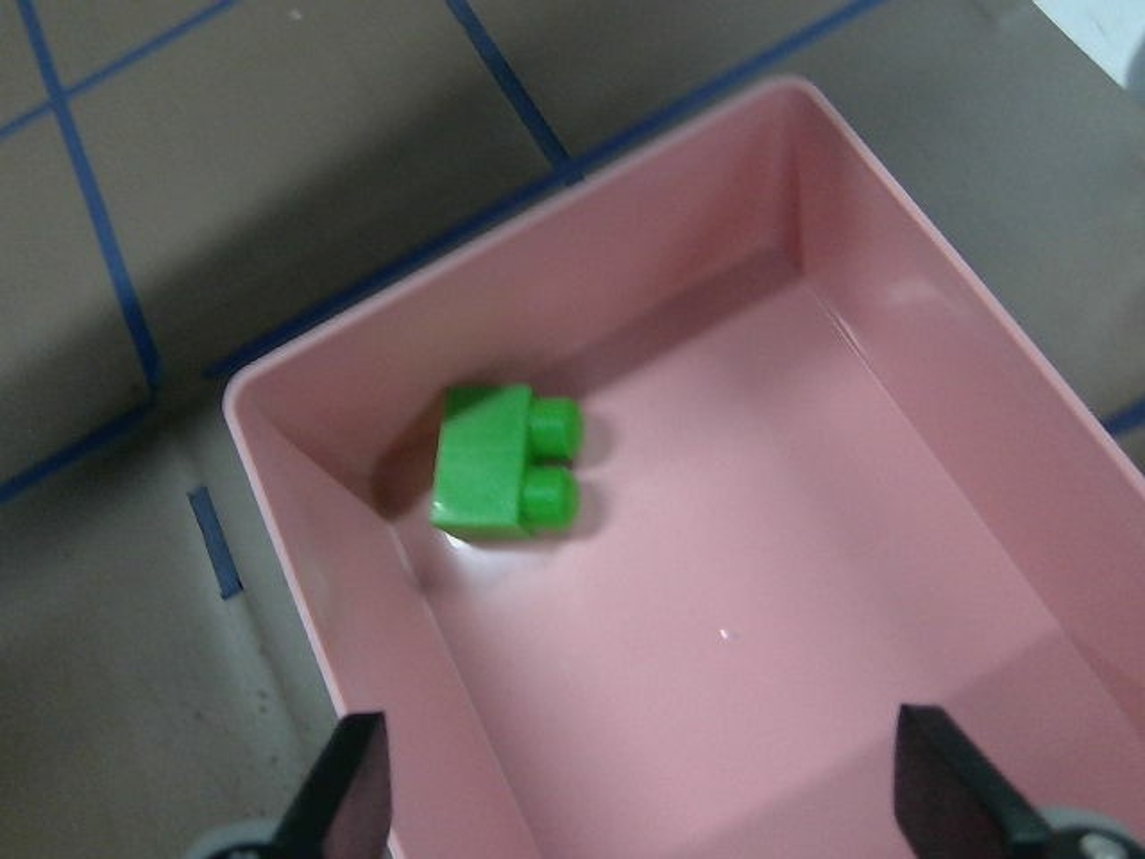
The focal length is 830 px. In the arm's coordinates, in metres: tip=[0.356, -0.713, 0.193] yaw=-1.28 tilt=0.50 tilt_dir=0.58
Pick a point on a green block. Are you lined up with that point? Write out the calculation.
Green block: pixel (503, 484)
Where the gripper would land: (683, 736)
Offset right in the image ≈ -0.066 m
Offset up in the image ≈ 0.099 m
Image right, in the arm's axes = (cos(yaw), sin(yaw)) = (cos(-1.28), sin(-1.28)) = (0.287, -0.958)
Image up, in the arm's axes = (-sin(yaw), cos(yaw)) = (0.958, 0.287)
Move = offset right × image right + offset up × image up = -0.066 × (0.287, -0.958) + 0.099 × (0.958, 0.287) = (0.076, 0.092) m
New position = tip + move = (0.356, -0.713) + (0.076, 0.092) = (0.432, -0.621) m
Distance to move = √(0.076² + 0.092²) = 0.119 m
Lined up (within 0.02 m)? 0.119 ≥ 0.02, so no
